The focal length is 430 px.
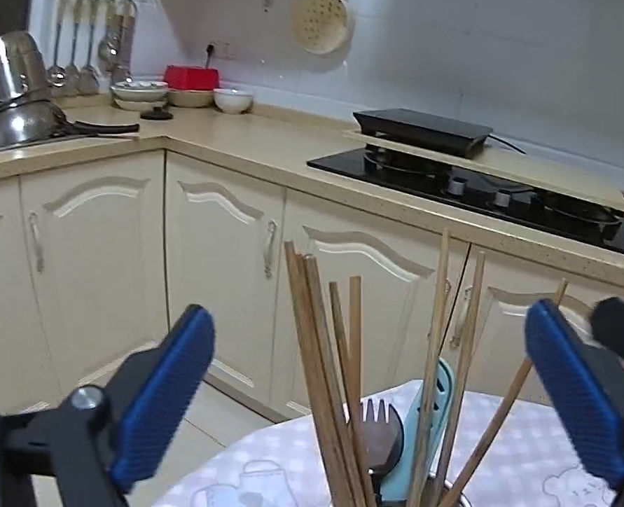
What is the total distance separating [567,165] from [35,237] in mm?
1418

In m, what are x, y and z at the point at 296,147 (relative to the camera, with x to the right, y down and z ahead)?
(-0.043, -0.279, 1.120)

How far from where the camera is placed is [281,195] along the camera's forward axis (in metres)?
0.94

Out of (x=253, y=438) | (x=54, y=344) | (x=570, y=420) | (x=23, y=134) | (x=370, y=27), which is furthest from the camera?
(x=370, y=27)

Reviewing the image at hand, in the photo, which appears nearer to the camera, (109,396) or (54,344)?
(109,396)

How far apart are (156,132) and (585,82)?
48.40 inches

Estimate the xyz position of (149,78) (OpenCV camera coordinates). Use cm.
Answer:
(-68.9, -68.9, 158.0)

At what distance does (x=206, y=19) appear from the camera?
160.0cm

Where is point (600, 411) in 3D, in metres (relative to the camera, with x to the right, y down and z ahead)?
(0.056, 0.034, 0.069)

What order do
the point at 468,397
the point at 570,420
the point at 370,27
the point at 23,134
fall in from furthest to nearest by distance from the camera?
the point at 370,27, the point at 23,134, the point at 468,397, the point at 570,420

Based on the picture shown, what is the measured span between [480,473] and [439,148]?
0.69 metres

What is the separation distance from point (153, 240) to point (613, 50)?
4.715ft

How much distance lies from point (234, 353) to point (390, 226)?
0.64m

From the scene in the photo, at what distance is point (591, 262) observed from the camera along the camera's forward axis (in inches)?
24.90

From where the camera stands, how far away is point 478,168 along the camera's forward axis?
0.82 meters

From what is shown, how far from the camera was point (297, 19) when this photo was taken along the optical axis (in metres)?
1.37

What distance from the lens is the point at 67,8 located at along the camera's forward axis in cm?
113.4

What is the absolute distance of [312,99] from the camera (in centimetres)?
146.6

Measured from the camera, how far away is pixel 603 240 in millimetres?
716

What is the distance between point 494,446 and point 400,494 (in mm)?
198

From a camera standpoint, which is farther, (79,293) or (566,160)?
(566,160)

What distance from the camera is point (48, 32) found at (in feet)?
3.72

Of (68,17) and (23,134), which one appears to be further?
(68,17)
